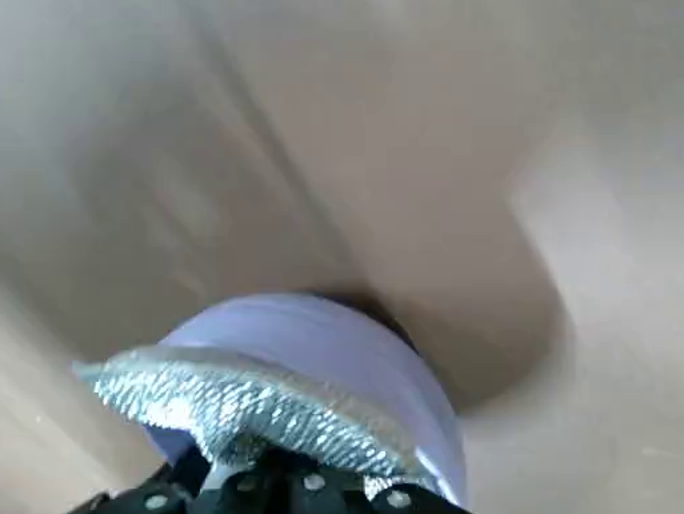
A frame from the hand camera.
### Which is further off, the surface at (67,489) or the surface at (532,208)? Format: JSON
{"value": "surface at (67,489)"}

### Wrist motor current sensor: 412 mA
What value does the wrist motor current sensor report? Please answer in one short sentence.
The wrist motor current sensor reports 412 mA.

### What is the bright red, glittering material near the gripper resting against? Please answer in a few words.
The material is silver, not red.

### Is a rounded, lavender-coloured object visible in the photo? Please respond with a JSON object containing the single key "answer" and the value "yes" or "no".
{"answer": "yes"}

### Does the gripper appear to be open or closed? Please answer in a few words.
It appears mostly closed.

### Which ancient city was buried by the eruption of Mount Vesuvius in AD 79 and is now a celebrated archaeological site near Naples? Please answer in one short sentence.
The city was Pompeii.

